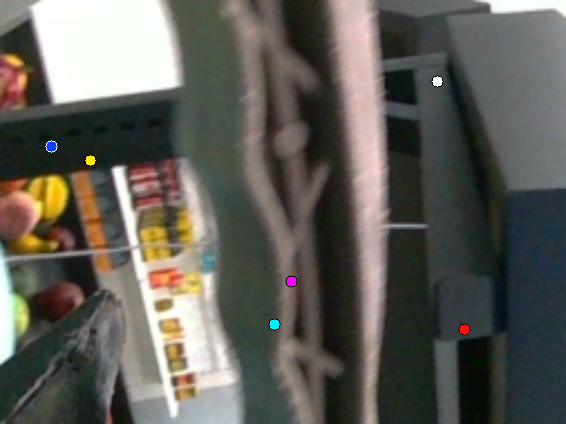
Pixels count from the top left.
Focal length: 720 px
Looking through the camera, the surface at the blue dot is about 659 millimeters away.
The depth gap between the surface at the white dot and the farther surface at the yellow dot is 98 millimeters.
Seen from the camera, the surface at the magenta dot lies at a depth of 73 millimeters.
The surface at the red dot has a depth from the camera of 300 millimeters.
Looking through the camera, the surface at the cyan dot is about 73 millimeters away.
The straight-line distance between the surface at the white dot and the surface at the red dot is 318 millimeters.
